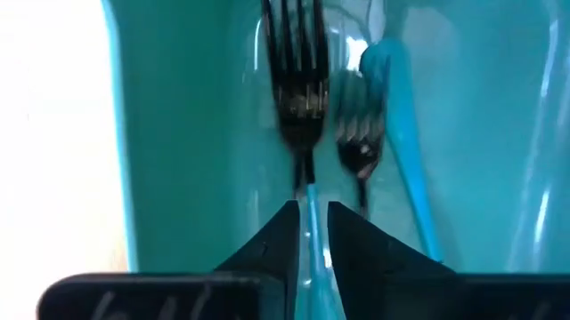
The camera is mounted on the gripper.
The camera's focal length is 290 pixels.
Q: Determine whether the blue handle at 311,204 is within 8 centimetres of the end-effector fingertips.
A: Yes.
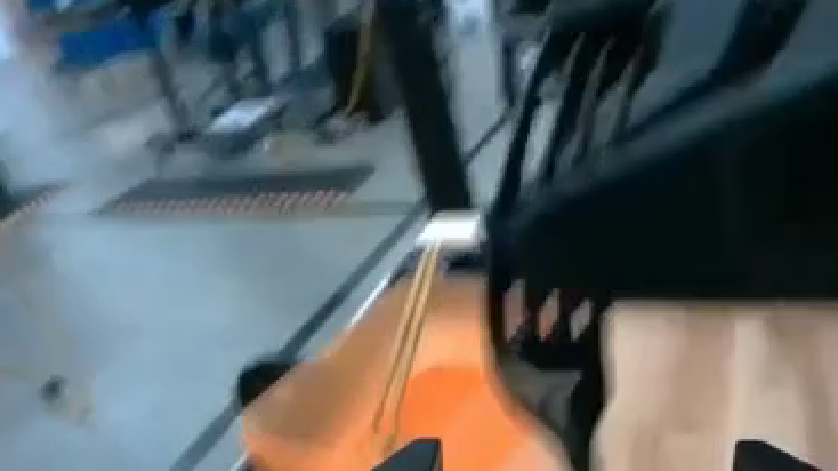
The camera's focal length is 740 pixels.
Q: Determine whether the tines at 551,316 is within 1 centimetre of the end-effector fingertips.
A: No.
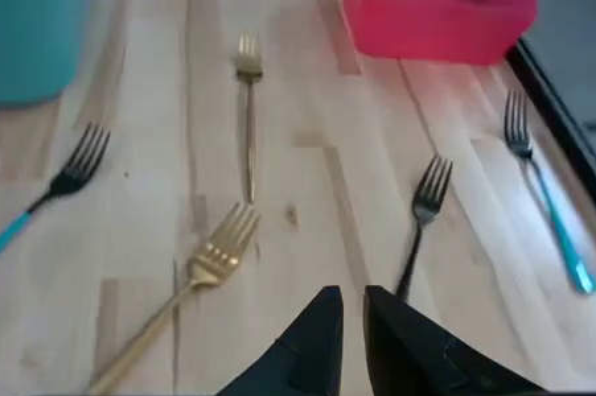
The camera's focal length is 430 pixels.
Q: Determine whether the dark fork at 422,211 is within 40 centimetres of the end-effector fingertips.
A: Yes.
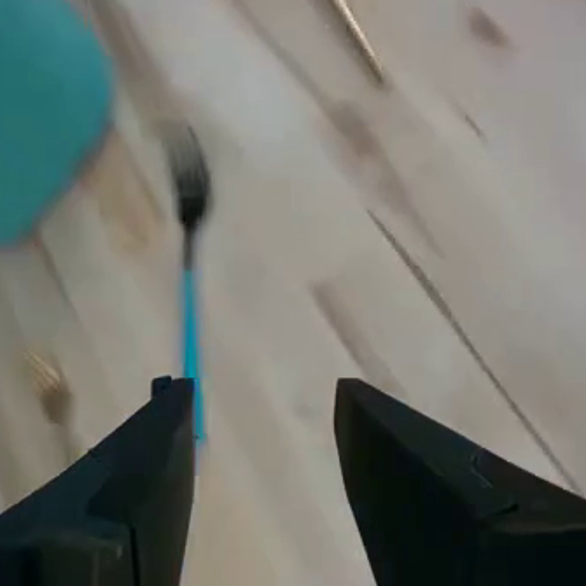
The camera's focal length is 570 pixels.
Q: Determine whether the blue-handled fork at 189,333 is within 10 centimetres of the end-effector fingertips.
A: No.
